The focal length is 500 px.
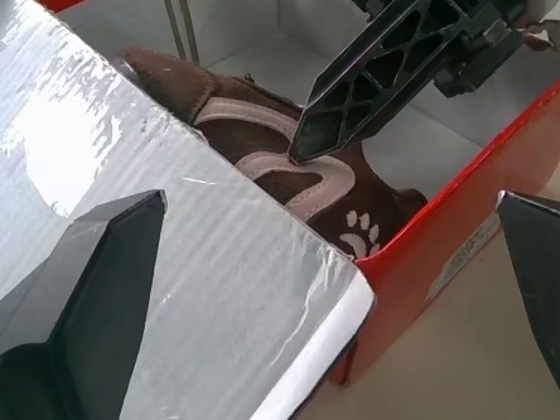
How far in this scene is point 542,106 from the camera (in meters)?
0.147

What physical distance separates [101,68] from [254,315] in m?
0.104

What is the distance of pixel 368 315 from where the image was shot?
102 mm

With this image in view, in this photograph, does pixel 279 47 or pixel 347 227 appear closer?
pixel 347 227

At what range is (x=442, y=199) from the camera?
129 mm

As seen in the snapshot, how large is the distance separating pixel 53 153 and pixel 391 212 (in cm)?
11.4

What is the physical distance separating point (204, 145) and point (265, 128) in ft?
0.142

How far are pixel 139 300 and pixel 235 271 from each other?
0.115 ft

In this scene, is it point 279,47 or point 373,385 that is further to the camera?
point 279,47

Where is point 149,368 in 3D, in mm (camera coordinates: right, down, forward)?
(-33, 40, 128)

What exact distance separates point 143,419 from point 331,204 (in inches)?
3.15

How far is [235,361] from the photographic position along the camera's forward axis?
0.118 meters

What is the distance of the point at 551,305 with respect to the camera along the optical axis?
3.35 inches

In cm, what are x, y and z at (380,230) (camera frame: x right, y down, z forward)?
(3.2, 0.6, 16.2)

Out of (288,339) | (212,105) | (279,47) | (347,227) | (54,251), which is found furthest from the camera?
(279,47)

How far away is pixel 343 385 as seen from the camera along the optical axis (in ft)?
0.588

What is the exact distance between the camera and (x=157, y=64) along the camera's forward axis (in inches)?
7.67

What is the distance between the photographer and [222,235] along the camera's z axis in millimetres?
129

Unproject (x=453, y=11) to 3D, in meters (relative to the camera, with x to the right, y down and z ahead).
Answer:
(0.058, -0.066, 0.161)

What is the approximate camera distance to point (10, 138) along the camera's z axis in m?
0.179

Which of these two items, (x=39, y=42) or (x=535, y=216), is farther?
(x=39, y=42)

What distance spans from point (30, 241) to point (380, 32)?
0.132 meters

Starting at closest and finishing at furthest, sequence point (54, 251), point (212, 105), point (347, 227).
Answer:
point (54, 251)
point (347, 227)
point (212, 105)
